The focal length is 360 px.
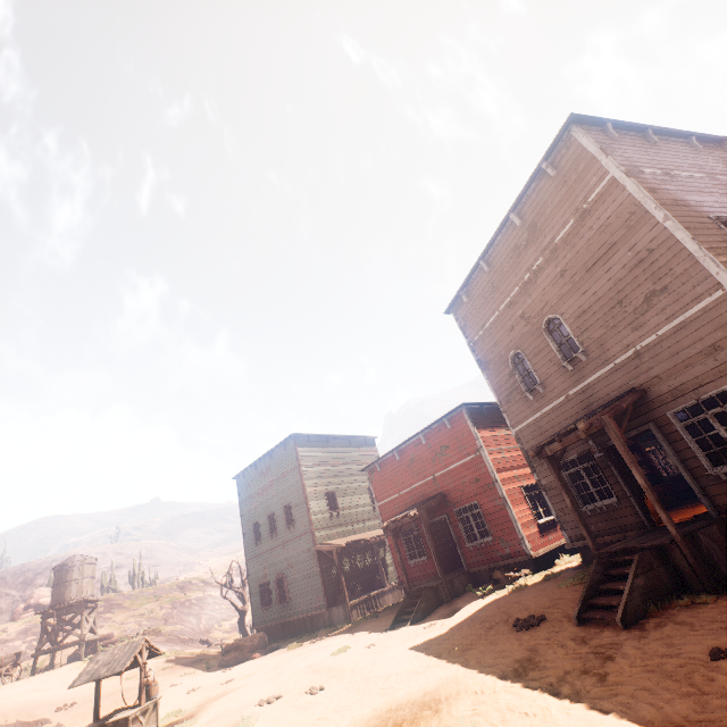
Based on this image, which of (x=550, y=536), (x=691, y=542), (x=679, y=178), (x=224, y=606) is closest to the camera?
(x=691, y=542)

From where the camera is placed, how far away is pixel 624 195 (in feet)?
30.2

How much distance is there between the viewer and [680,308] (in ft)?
27.3

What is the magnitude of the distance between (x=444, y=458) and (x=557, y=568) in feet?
18.9

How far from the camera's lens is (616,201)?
9.40 metres

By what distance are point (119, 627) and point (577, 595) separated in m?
42.4

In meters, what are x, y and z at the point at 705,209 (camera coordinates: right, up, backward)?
(8.65, 3.89, -9.18)

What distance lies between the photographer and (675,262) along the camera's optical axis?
8.34 m

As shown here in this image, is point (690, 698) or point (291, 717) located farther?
point (291, 717)

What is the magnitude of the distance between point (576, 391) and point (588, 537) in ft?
13.6

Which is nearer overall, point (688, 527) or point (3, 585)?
point (688, 527)

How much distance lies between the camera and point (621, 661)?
5434 millimetres

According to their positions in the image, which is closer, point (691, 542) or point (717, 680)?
point (717, 680)

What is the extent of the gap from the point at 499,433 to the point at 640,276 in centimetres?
919

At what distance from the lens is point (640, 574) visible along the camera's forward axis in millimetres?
7223

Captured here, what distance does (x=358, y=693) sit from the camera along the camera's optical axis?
785cm

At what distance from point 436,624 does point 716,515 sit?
326 inches

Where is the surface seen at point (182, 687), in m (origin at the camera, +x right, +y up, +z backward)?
(-7.85, -14.04, -15.74)

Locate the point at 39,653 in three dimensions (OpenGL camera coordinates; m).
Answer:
(-20.94, -18.74, -23.47)

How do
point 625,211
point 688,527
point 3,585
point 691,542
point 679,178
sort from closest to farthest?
point 691,542
point 688,527
point 625,211
point 679,178
point 3,585

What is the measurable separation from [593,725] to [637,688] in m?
0.93

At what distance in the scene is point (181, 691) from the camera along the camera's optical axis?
15.3m

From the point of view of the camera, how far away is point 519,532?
13.7m
